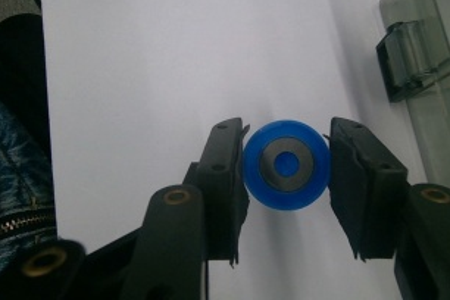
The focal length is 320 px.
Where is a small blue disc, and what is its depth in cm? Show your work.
Location: (286, 150)
Edges: (286, 121), (286, 209)
Size in the image = 209 - 121 = 88 px
Actual size ~ 2.4 cm
Distance from the camera = focal length * actual size / size in the image = 320 * 2.4 / 88 = 8.7 cm
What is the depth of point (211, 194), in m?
0.069
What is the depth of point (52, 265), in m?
0.052
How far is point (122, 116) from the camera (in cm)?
14.5
